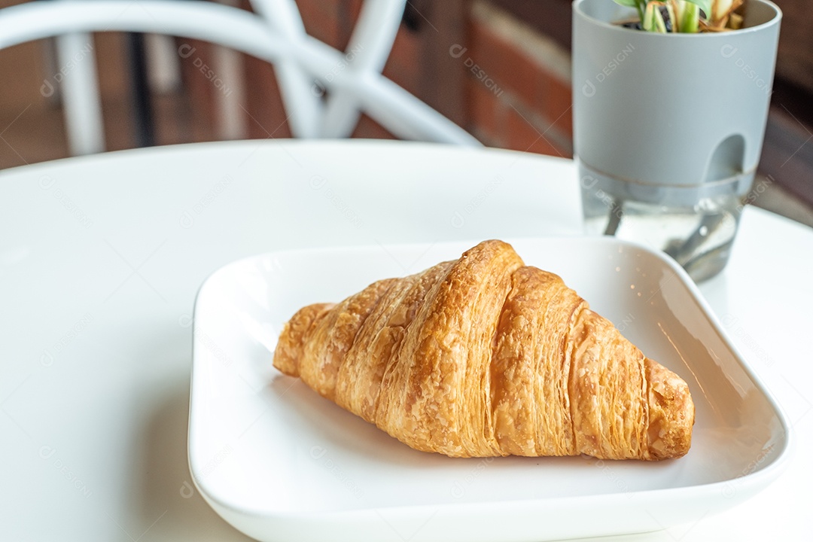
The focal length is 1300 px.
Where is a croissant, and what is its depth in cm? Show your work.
Pixel: (488, 364)
Opposite edges: (286, 325), (692, 406)
Size in pixels = √((692 - 286)² + (406 - 325)²) = 414 px
Physical size ≈ 14.5 cm
Depth = focal length · physical size / size in pixels = 1300 · 14.5 / 414 = 45.5 cm
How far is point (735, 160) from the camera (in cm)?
52.7
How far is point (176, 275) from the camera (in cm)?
53.9
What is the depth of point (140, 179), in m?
0.59
